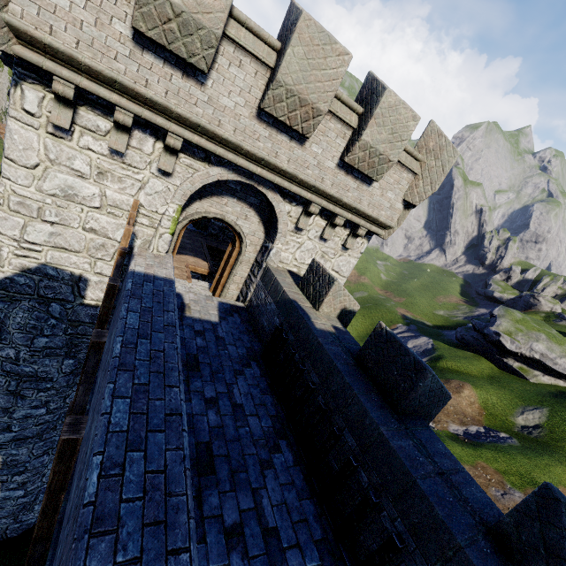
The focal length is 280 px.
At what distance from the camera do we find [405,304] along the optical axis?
63.4m

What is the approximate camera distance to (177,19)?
4883 millimetres

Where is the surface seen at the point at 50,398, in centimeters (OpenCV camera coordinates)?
(-688, 342, 838)

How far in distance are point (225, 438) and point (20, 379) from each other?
6.83m

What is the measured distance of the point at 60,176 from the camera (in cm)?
612

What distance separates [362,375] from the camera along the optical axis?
17.7ft

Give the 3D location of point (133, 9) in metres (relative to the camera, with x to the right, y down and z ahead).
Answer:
(-2.62, -4.79, 4.95)

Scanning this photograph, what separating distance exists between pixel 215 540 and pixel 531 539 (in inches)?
143

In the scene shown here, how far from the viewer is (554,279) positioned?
205 feet

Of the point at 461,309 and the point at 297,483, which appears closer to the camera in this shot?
the point at 297,483

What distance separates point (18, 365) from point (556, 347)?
164 feet

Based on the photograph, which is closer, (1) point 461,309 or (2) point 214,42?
(2) point 214,42

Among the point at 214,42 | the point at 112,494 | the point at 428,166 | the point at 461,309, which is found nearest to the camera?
the point at 112,494

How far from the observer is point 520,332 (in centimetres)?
3675

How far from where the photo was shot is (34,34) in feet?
15.3

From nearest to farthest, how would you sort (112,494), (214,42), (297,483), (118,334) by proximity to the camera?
(112,494)
(118,334)
(297,483)
(214,42)

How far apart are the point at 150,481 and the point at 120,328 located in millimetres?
2450

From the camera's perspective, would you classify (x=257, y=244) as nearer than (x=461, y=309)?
Yes

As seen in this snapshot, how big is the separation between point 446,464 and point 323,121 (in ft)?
24.2

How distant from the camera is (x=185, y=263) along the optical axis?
11.3 metres

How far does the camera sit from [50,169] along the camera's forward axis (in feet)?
19.7

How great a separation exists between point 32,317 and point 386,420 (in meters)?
8.62

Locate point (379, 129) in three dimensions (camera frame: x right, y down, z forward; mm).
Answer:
(2414, -3825, 7055)
